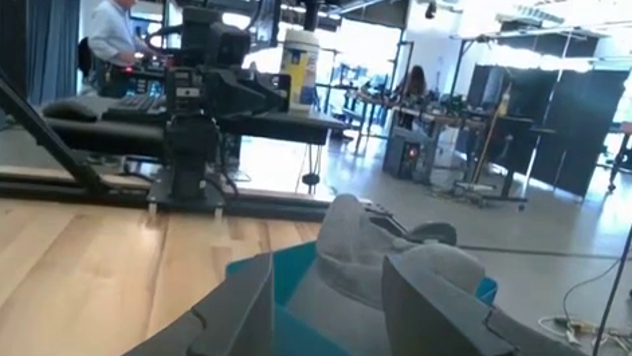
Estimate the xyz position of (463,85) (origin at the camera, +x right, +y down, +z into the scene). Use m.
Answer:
(1.744, -1.092, 5.322)

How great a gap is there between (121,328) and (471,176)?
5.25 metres

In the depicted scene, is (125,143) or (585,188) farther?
(585,188)

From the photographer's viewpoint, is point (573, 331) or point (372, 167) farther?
point (372, 167)

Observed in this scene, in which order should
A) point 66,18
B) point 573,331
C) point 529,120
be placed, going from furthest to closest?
1. point 529,120
2. point 66,18
3. point 573,331

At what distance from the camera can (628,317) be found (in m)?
2.67

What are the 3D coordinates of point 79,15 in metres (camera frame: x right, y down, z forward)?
(-2.129, -1.461, 3.850)

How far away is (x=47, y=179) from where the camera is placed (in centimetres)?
70.2

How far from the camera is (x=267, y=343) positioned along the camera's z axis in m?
0.09

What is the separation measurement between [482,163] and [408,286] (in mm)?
5350

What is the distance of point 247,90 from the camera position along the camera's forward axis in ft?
1.72

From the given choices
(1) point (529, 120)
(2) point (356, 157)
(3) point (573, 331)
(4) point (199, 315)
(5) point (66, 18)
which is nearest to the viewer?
(4) point (199, 315)

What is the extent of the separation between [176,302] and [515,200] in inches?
202.82

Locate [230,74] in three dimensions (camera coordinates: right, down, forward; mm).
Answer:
(-109, -130, 552)

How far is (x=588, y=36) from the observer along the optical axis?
5.19 meters

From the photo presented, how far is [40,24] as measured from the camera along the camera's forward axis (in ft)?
11.17

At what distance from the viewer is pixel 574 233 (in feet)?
13.99

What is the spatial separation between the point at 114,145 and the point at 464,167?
15.985 ft

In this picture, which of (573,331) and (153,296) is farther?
(573,331)

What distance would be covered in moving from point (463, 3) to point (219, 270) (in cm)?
553.0

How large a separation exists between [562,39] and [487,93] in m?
1.12

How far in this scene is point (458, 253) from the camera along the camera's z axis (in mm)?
436

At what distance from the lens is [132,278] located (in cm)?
48.7
